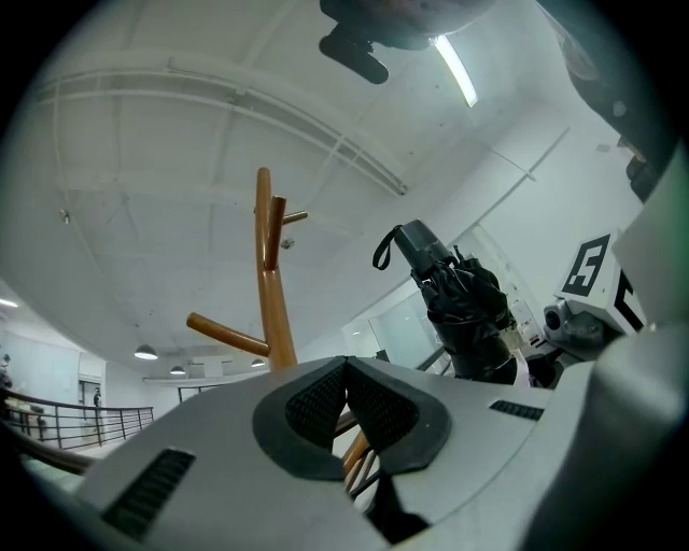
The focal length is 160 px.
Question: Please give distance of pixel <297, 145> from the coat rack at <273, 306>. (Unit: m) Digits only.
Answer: 2.21

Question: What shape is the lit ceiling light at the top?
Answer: It is a long, narrow strip.

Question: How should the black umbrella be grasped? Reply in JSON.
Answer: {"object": "folded black umbrella", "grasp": "close the jaws around the firm handle", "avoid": "pulling on the loose fabric folds", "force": "moderate"}

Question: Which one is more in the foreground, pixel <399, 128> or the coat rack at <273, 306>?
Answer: coat rack at <273, 306>

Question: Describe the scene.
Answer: A fisheye view looks up past a grey gripper with dark, textured jaws inside a white-walled room with a high white ceiling. A brown wooden post with peg-like branches stands beyond the jaws, and a folded black umbrella is to its right. A railing and hanging lamps are visible on the left, and a white block with black markings is on the right.

